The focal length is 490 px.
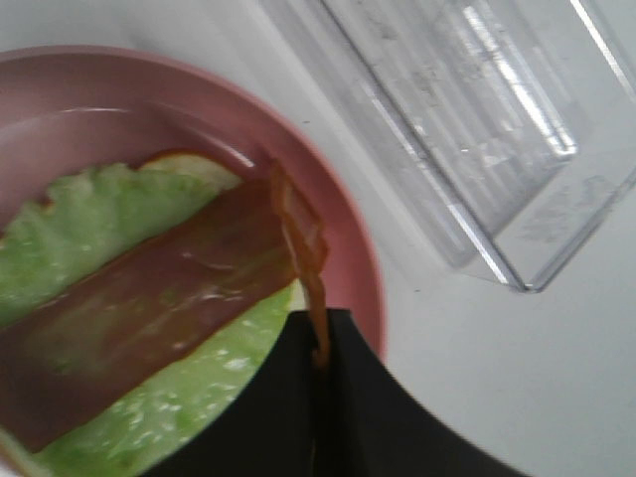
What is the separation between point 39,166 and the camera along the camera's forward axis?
0.192 metres

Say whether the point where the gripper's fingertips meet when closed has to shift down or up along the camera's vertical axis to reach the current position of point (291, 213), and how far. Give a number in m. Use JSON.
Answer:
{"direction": "up", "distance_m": 0.033}

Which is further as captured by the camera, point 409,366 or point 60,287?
point 409,366

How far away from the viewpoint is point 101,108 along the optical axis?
0.198m

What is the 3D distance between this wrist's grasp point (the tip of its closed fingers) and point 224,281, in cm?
7.4

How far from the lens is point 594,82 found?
28.7 centimetres

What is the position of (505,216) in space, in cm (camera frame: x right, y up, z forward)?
(10.7, 0.0, 27.8)

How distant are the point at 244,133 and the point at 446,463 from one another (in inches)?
6.69

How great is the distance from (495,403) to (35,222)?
24.1 centimetres

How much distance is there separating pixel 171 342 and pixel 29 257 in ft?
0.186

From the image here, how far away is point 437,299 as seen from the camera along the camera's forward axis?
26.2 cm

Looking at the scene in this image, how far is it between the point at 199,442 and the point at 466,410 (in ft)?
0.757

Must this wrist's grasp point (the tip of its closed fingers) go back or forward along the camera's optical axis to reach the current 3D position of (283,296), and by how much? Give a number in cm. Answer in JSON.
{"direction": "forward", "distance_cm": 8.0}

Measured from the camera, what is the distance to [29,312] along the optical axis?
0.166 metres

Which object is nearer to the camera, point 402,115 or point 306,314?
point 306,314

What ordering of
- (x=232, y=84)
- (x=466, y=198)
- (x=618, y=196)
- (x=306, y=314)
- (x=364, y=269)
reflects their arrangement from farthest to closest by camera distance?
1. (x=466, y=198)
2. (x=618, y=196)
3. (x=364, y=269)
4. (x=232, y=84)
5. (x=306, y=314)

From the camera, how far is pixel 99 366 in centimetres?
17.0

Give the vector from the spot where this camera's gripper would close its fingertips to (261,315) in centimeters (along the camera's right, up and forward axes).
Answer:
(-2.2, -0.8, 7.6)

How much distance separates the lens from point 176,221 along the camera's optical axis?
188mm

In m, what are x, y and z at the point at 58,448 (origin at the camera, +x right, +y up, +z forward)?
(-0.089, -0.080, 0.170)

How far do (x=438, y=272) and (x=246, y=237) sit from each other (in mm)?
120

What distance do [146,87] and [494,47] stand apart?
0.645ft

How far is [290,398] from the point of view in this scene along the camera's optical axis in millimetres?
79

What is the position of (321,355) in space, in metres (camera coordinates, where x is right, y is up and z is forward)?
(0.001, -0.029, 0.102)

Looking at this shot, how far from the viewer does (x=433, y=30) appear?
270 millimetres

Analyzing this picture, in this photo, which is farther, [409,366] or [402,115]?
[409,366]

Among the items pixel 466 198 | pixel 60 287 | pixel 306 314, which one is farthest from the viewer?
pixel 466 198
